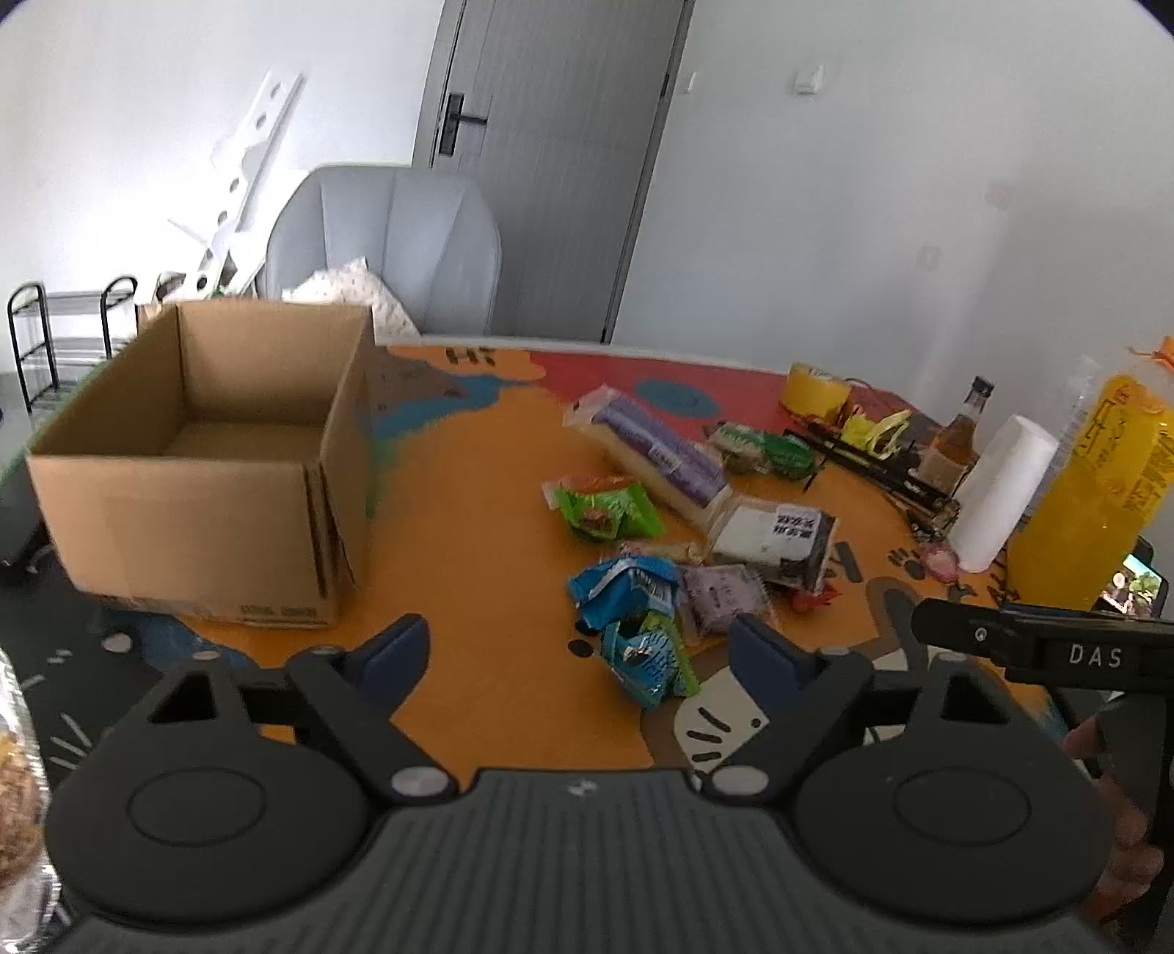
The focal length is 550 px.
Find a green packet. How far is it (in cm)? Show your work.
Pixel: (621, 511)
Endpoints: (559, 510), (657, 512)
Size in the image = √((657 − 559)² + (512 − 510)²) = 98 px
Physical size ≈ 6.2 cm
Distance = focal length × physical size / size in the image = 550 × 6.2 / 98 = 34.8 cm
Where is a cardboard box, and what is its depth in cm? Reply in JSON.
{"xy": [202, 478], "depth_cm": 17.4}
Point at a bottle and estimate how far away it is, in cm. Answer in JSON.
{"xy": [947, 459], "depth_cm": 49.0}
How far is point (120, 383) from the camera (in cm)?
23.0
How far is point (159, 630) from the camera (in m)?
0.211
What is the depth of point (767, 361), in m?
1.281
